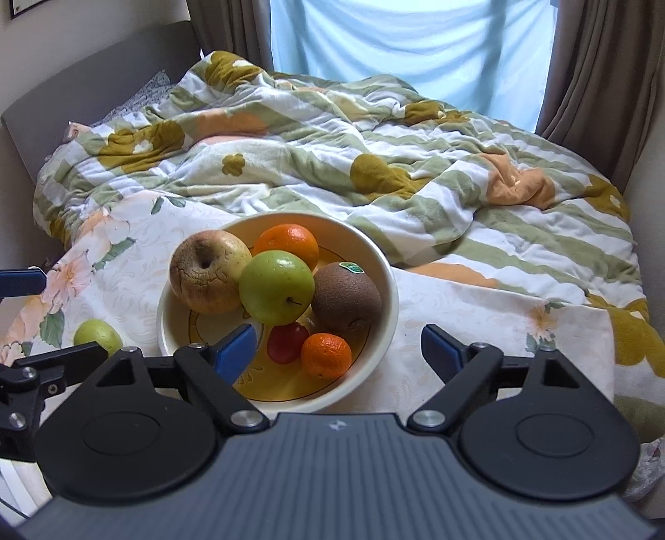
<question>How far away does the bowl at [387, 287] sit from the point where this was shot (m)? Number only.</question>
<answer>0.233</answer>
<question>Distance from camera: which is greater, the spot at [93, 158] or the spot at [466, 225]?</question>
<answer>spot at [93, 158]</answer>
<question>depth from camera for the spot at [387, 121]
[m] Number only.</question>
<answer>0.908</answer>
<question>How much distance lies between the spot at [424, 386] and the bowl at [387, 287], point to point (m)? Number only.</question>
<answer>0.082</answer>
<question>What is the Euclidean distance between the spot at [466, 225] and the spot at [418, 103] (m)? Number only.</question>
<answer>0.575</answer>
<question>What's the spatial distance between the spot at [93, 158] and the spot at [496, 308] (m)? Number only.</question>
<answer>1.093</answer>
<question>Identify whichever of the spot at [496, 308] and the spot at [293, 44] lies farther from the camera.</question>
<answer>spot at [293, 44]</answer>
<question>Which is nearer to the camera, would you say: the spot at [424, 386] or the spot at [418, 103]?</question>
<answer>spot at [424, 386]</answer>
